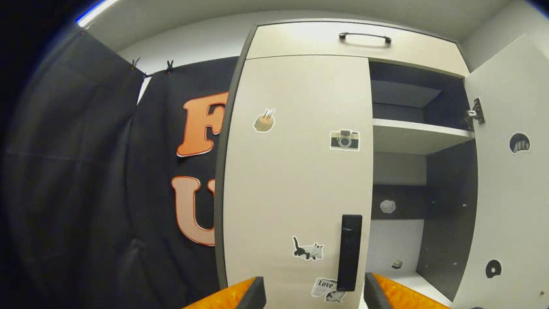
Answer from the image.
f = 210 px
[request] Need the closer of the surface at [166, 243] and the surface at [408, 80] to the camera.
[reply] The surface at [408, 80].
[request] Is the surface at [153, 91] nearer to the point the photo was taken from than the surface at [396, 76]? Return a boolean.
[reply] False
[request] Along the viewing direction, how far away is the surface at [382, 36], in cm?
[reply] 37.6 cm.
